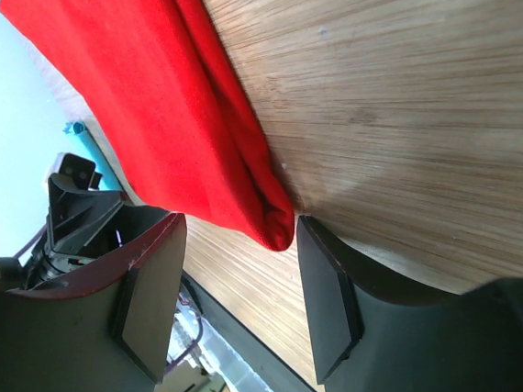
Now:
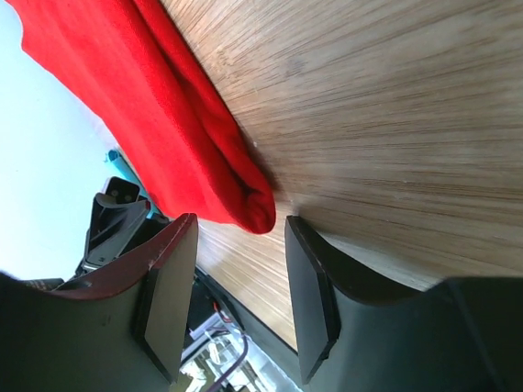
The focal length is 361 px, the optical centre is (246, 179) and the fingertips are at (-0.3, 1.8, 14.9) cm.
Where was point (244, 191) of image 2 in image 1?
[264, 207]
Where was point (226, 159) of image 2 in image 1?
[254, 177]
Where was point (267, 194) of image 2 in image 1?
[289, 214]
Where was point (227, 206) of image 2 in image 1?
[249, 221]
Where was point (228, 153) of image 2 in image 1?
[257, 172]
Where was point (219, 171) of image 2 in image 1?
[244, 187]
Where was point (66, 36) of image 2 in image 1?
[68, 12]
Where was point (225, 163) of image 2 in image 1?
[251, 181]
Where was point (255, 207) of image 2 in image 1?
[276, 226]
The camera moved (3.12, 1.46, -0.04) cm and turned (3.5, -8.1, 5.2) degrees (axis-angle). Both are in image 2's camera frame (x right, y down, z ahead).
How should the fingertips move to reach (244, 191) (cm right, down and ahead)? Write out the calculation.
Same point in image 1: (264, 207)
Lens distortion: small
Without the rotation = (264, 207) rotated by (-3.5, 8.1, -5.2) degrees = (320, 226)
Parallax in x = 320 − 244 = 76 px
Pixels from centre = 320 − 246 = 74 px
Depth = (focal length × move right − pixels from centre × move ahead) / parallax = (361 × 3.12 − 74 × (-0.04)) / 76 = (1126.32 − (-2.96)) / 76 = 1129.28 / 76 = 14.9 cm
Right of the camera = (x − centre x) × depth / focal length = (244 − 246) × 14.9 / 361 = -0.1 cm
Down from the camera = (y − centre y) × depth / focal length = (191 − 179) × 14.9 / 361 = 0.5 cm
Offset = (right, down, depth) − fingertips = (-0.1, 0.5, 14.9) − (-0.3, 1.8, 14.9) = (0.2, -1.3, 0.0) cm
Between the fingers? maybe
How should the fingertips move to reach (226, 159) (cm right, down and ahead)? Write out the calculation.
Same point in image 1: (254, 177)
Lens distortion: small
Without the rotation = (254, 177) rotated by (-3.5, 8.1, -5.2) degrees = (306, 196)
Parallax in x = 306 − 226 = 80 px
Pixels from centre = 306 − 246 = 60 px
Depth = (focal length × move right − pixels from centre × move ahead) / parallax = (361 × 3.12 − 60 × (-0.04)) / 80 = (1126.32 − (-2.4)) / 80 = 1128.72 / 80 = 14.1 cm
Right of the camera = (x − centre x) × depth / focal length = (226 − 246) × 14.1 / 361 = -0.8 cm
Down from the camera = (y − centre y) × depth / focal length = (159 − 179) × 14.1 / 361 = -0.8 cm
Offset = (right, down, depth) − fingertips = (-0.8, -0.8, 14.1) − (-0.3, 1.8, 14.9) = (-0.5, -2.6, -0.8) cm
Between the fingers? no
